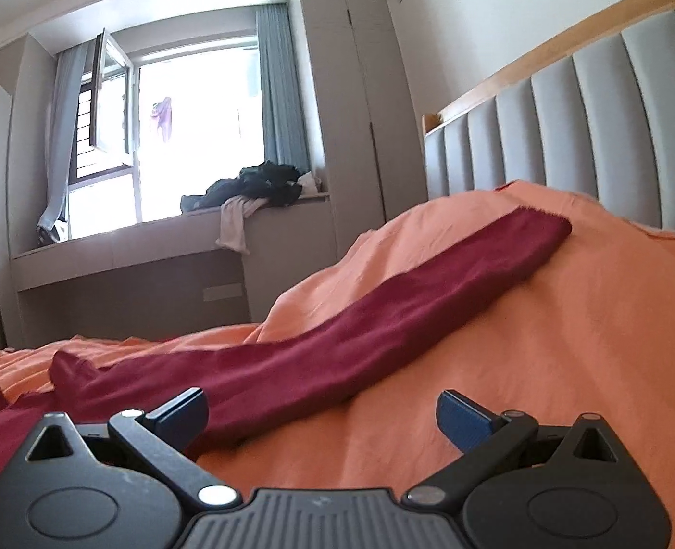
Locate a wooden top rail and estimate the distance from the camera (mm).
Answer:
(555, 51), 638 mm

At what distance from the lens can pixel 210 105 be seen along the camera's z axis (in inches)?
92.51

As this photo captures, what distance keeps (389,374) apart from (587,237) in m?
0.175

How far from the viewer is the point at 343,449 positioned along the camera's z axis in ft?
0.540

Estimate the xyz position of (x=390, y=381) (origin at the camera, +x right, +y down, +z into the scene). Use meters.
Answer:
(0.031, 0.061, 0.198)

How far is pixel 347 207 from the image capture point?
1.785 metres

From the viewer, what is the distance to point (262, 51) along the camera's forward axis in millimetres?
2094

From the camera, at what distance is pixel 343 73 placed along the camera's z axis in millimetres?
1761

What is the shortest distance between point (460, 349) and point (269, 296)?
5.177 feet

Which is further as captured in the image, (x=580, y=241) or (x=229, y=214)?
(x=229, y=214)

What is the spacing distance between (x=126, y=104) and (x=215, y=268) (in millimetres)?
1420

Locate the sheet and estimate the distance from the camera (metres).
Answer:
[559,357], 0.144 metres

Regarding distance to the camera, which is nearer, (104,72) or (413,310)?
(413,310)

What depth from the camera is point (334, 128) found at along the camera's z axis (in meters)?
1.762

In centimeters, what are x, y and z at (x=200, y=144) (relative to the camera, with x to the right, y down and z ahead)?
(-97.7, -96.1, 233.8)

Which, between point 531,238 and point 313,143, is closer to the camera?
point 531,238

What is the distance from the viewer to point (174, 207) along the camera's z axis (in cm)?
228.7

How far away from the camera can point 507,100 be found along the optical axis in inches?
32.12

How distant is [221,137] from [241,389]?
8.204 ft
